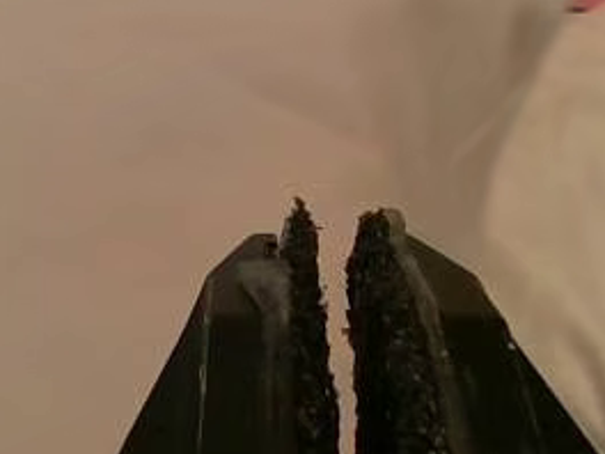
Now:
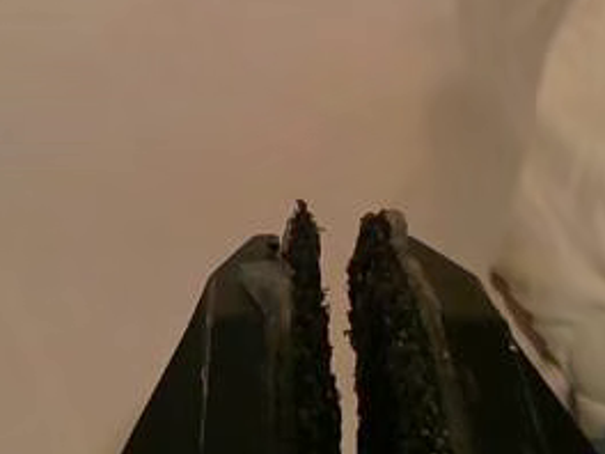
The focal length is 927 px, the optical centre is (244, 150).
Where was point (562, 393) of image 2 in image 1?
out of view
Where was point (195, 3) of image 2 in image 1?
[99, 183]
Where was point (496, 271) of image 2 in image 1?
hidden
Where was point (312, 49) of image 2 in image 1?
[230, 226]
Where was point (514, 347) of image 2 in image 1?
on the gripper
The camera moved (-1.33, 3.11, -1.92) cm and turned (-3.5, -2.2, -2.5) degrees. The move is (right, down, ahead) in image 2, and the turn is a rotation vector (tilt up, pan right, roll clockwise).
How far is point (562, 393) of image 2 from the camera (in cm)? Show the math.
Same point in image 1: out of view, so can't triangulate
Depth ≈ 37.1 cm
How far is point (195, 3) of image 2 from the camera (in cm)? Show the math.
Same point in image 1: (99, 183)
Lens distortion: small
Corrected for the turn = (99, 183) rotated by (3.5, 2.2, 2.5) degrees = (135, 121)
Disparity in y = 121 - 3 = 118 px
Pixels from centre = 121 - 150 = -29 px
Depth = (focal length * move down - pixels from centre * move ahead) / disparity = (927 * 3.11 - (-29) * (-1.92)) / 118 = (2882.97 - 55.68) / 118 = 2827.29 / 118 = 24.0 cm
